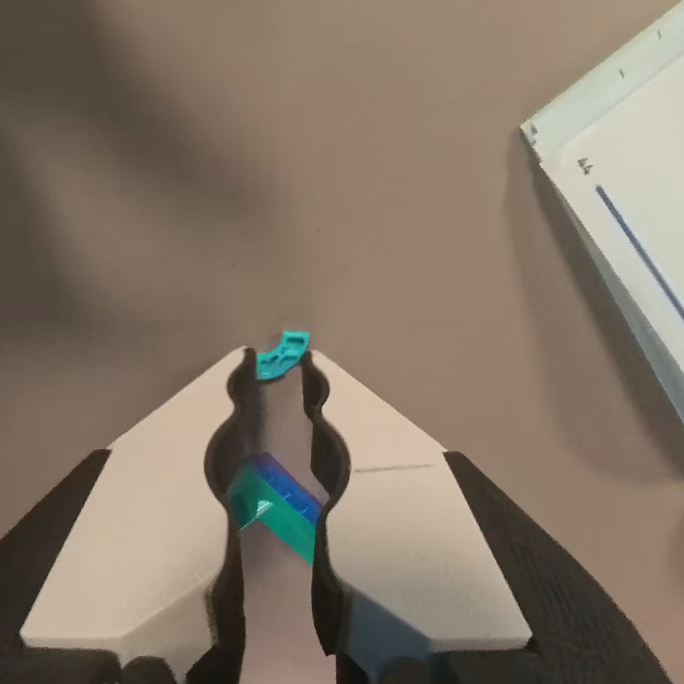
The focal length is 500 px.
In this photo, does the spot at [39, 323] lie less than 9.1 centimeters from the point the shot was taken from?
No.

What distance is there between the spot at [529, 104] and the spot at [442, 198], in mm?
My estimate is 28 millimeters.

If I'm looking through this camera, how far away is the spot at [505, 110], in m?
The spot at [505, 110] sits about 0.138 meters away.

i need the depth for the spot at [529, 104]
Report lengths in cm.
13.9 centimeters, roughly.

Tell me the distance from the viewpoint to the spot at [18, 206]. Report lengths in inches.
It's about 5.3 inches away.

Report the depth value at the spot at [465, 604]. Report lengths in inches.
Close to 2.6 inches.

